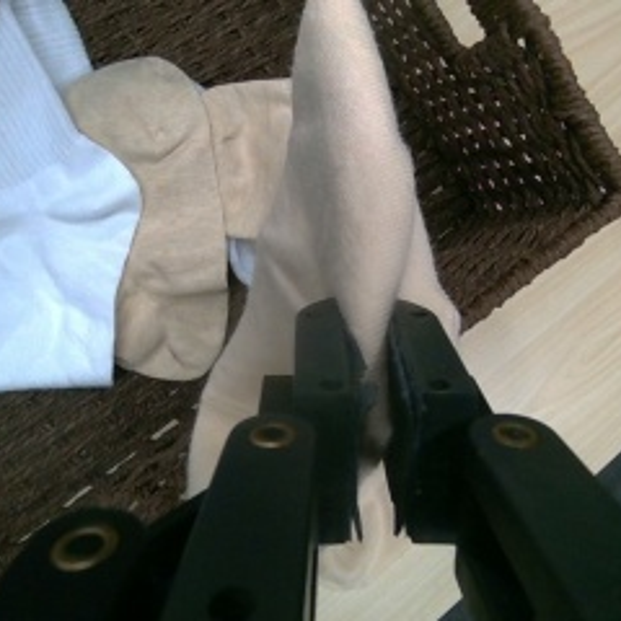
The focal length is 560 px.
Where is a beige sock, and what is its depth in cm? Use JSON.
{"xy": [135, 102], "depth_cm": 25.7}
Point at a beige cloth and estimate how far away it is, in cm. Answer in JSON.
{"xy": [342, 244], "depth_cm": 10.4}
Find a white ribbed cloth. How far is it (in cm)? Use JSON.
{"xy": [40, 195], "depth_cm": 25.9}
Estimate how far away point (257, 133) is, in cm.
28.2
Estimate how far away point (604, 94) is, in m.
0.378
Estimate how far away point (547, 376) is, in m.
0.372
